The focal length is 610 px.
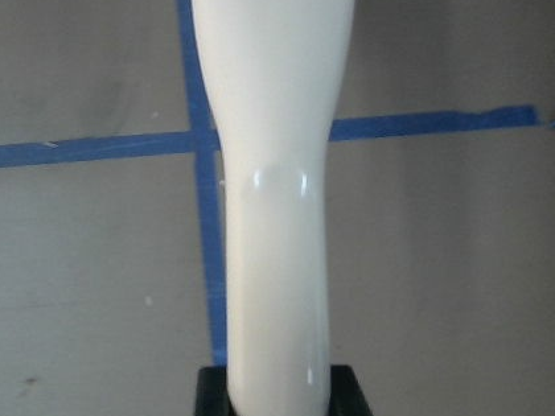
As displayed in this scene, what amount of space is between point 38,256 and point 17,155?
0.048 metres

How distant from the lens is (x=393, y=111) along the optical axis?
11.05 inches

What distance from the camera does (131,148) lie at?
27.1cm

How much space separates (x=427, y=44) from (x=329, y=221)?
0.297 ft

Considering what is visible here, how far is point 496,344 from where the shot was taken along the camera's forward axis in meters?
0.312

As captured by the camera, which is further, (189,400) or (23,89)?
(189,400)

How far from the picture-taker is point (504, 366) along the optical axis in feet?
1.035

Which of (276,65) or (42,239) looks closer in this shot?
(276,65)

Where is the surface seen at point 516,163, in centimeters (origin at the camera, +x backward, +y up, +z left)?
(-29.2, 2.1, -11.0)

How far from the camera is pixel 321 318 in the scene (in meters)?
0.141

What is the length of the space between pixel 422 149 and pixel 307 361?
0.171 metres

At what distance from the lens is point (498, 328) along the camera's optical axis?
1.018 feet

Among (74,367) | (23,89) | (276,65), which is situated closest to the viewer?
(276,65)

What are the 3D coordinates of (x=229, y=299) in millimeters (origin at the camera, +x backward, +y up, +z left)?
(-142, -21, 11)

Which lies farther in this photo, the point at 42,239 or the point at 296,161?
the point at 42,239

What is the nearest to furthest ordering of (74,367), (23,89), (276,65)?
1. (276,65)
2. (23,89)
3. (74,367)

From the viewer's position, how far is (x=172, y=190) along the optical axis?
0.278 metres

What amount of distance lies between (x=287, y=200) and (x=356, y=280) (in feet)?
0.553

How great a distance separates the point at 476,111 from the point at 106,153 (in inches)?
6.64

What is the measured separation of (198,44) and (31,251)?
0.578ft

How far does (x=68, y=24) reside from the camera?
0.842 ft

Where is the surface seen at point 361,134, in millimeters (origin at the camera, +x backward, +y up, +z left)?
(-281, 34, -38)

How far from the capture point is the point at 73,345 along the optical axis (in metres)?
0.289
